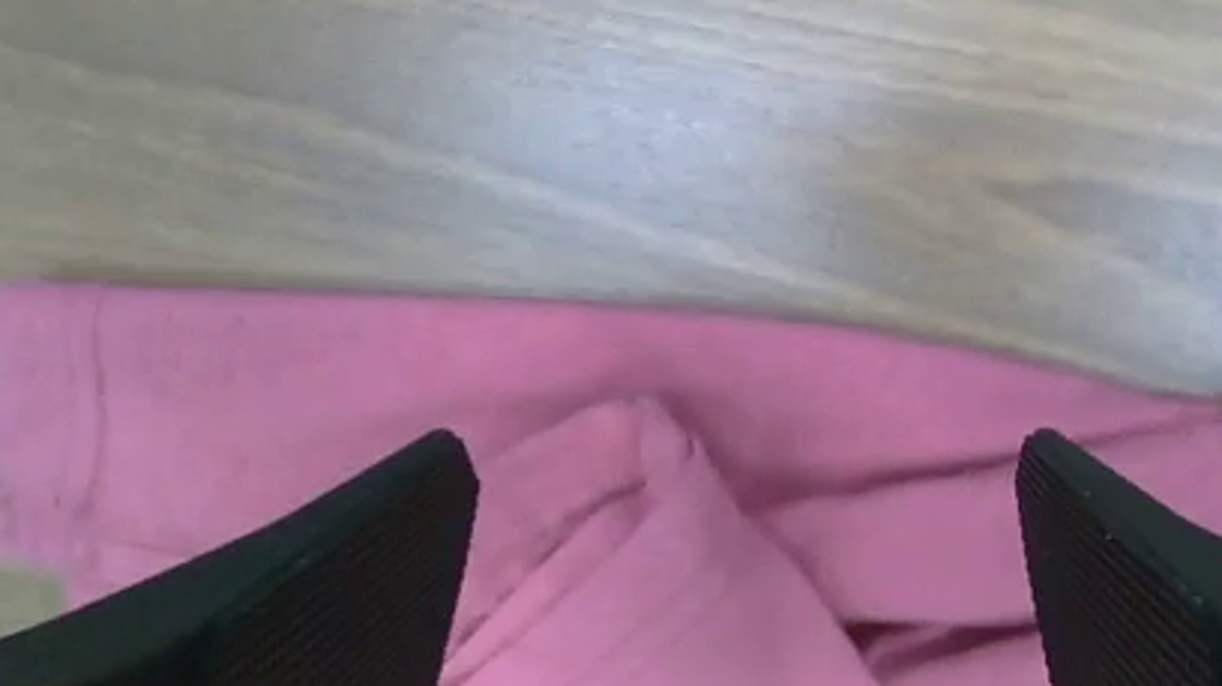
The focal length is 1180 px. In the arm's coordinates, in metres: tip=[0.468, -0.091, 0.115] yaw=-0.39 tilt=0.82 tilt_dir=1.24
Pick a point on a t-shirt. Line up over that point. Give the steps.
T-shirt: pixel (720, 630)
Going straight down, the gripper lands at: (788, 359)
Error right in the picture ~ -0.013 m
Error up in the picture ~ -0.054 m
Picture right, in the arm's axes = (cos(yaw), sin(yaw)) = (cos(-0.39), sin(-0.39)) = (0.925, -0.380)
Picture up, in the arm's axes = (-sin(yaw), cos(yaw)) = (0.380, 0.925)
Move = error right * picture right + error up * picture up = -0.013 * (0.925, -0.380) + (-0.054) * (0.380, 0.925) = (-0.033, -0.045) m
New position = tip + move = (0.468, -0.091) + (-0.033, -0.045) = (0.435, -0.136) m
Distance to move = sqrt((-0.033)**2 + (-0.045)**2) = 0.056 m
Already lined up (within 0.02 m)? 0.056 >= 0.02, so no
